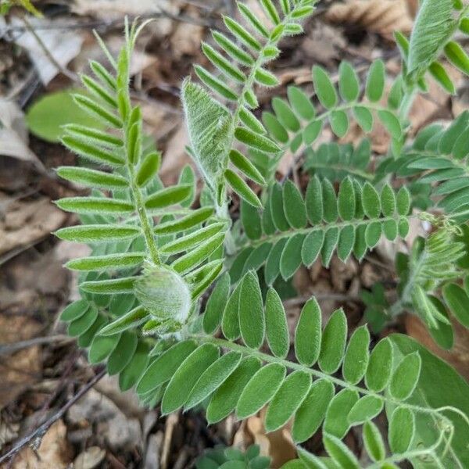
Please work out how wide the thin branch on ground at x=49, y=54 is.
Somewhere near 0.2 cm.

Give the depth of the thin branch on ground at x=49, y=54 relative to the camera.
30.1 cm or so.

